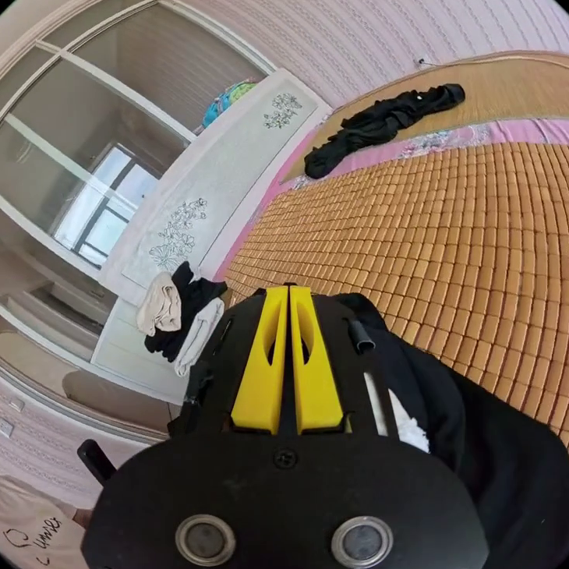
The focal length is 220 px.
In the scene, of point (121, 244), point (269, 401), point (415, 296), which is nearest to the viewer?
point (269, 401)

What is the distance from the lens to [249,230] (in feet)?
3.71

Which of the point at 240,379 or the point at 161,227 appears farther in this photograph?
the point at 161,227

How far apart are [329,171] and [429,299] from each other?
0.71 m

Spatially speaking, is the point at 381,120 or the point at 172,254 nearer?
the point at 381,120

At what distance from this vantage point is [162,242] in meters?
1.02

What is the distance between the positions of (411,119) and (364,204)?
1.464 feet

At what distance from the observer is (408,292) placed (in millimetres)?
392

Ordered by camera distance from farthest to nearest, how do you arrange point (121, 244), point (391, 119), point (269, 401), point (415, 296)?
point (121, 244) > point (391, 119) > point (415, 296) > point (269, 401)

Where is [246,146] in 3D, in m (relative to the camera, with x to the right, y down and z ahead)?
(-0.224, -0.816, 1.153)

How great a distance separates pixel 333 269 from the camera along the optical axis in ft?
1.88

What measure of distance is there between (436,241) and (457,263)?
0.07 meters

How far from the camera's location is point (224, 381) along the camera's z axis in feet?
0.23

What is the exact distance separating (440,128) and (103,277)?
1.56m

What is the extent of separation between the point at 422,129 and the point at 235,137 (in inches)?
39.41

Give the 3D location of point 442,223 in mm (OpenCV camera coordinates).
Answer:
(343, -133, 396)

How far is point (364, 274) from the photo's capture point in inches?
19.23

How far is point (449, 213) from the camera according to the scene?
1.285 feet

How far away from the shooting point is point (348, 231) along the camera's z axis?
59.9cm

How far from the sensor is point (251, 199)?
1208 millimetres

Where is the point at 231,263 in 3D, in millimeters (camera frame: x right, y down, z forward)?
(-263, -103, 1080)

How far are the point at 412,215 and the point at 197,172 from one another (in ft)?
3.54

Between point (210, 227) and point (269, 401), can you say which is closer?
point (269, 401)
